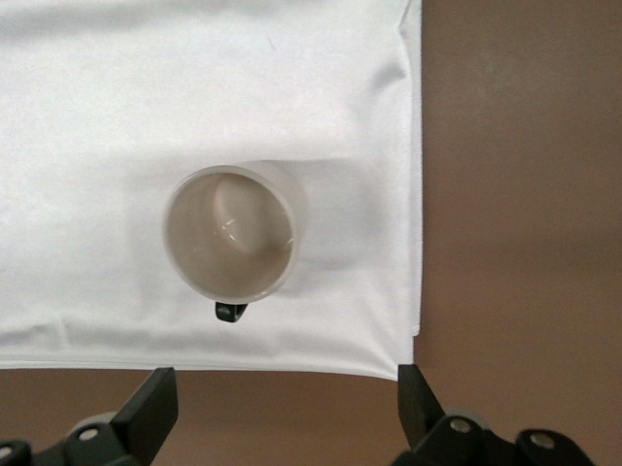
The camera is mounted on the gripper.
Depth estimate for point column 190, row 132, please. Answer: 32.0 centimeters
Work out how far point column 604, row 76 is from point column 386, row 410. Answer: 33.5 centimeters
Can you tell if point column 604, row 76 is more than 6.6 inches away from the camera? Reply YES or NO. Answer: YES
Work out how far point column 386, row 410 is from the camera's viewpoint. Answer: 36.9 centimeters
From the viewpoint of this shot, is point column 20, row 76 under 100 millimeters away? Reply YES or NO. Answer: NO
